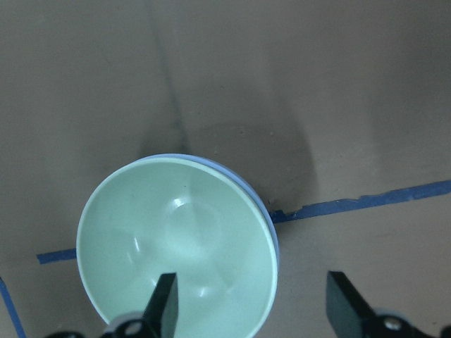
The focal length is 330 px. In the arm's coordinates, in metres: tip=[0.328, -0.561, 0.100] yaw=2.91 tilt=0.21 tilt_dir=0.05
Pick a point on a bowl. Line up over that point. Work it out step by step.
Bowl: at (171, 213)
Spot straight below the gripper: (262, 248)
Gap right in the picture ~ -0.076 m
Gap up in the picture ~ 0.009 m
Picture right, in the arm's axes = (cos(yaw), sin(yaw)) = (cos(2.91), sin(2.91)) = (-0.973, 0.230)
Picture up, in the arm's axes = (-sin(yaw), cos(yaw)) = (-0.230, -0.973)
Move = gap right * picture right + gap up * picture up = -0.076 * (-0.973, 0.230) + 0.009 * (-0.230, -0.973) = (0.072, -0.026) m
Target = tip + move = (0.328, -0.561) + (0.072, -0.026) = (0.400, -0.587) m
Distance to move = sqrt(0.072**2 + (-0.026)**2) = 0.077 m
Lined up already (within 0.02 m)? 0.077 >= 0.02, so no
